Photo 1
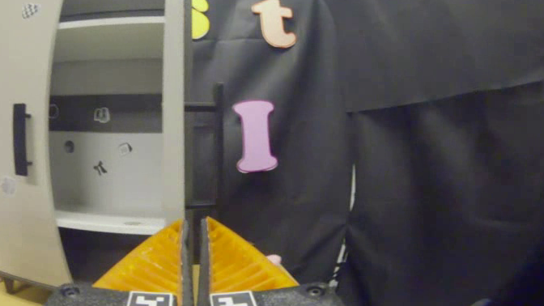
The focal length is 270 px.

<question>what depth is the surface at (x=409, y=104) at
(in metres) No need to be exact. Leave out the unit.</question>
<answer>0.75</answer>
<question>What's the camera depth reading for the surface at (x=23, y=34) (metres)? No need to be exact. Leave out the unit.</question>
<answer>0.26</answer>
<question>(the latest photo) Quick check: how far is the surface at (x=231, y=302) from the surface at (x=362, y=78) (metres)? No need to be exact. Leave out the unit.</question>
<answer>1.01</answer>
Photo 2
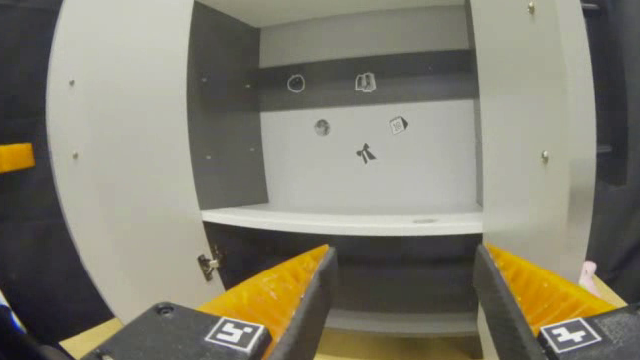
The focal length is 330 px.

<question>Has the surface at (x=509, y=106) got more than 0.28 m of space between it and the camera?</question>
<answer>no</answer>
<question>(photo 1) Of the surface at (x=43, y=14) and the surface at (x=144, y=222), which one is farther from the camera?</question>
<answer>surface at (x=144, y=222)</answer>
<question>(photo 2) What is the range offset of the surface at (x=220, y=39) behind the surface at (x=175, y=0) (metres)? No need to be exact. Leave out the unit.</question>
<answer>0.14</answer>
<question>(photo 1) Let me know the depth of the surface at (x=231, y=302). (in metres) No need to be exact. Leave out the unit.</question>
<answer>0.07</answer>
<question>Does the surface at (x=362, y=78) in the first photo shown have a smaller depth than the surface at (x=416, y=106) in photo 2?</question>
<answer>no</answer>
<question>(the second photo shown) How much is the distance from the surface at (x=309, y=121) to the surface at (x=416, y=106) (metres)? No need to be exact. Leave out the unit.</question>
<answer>0.23</answer>
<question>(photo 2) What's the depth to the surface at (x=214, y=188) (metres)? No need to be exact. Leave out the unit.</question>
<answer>0.56</answer>
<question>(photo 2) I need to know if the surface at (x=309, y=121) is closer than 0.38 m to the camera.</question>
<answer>no</answer>
